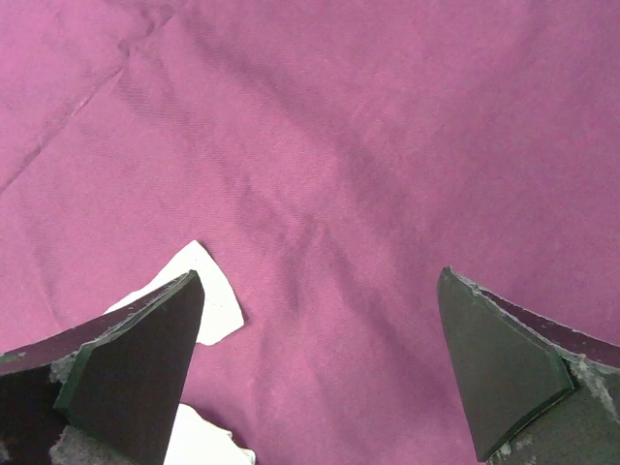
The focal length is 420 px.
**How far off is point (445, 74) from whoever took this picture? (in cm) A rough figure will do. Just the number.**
23

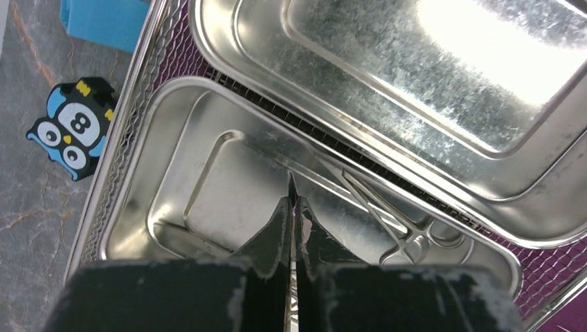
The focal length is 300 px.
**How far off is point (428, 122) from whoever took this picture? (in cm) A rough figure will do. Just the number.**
19

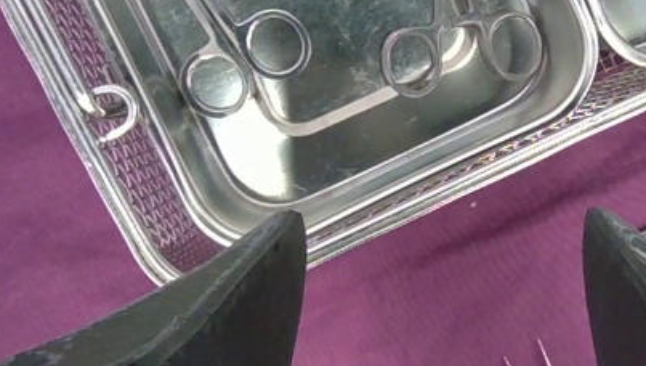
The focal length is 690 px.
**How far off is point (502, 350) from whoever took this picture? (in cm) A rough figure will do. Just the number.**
31

